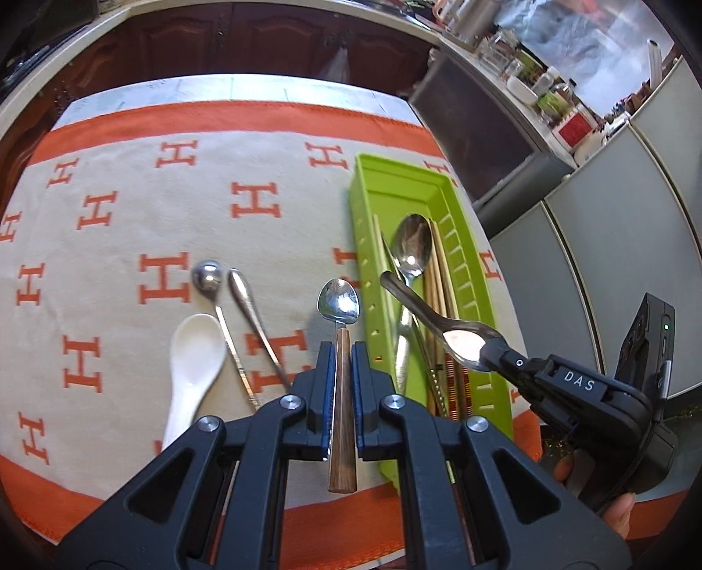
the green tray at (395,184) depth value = 287 millimeters
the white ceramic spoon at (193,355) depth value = 165 millimeters
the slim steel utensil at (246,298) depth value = 200 millimeters
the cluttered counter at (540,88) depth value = 540 millimeters
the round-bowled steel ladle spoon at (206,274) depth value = 195 millimeters
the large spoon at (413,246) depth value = 249 millimeters
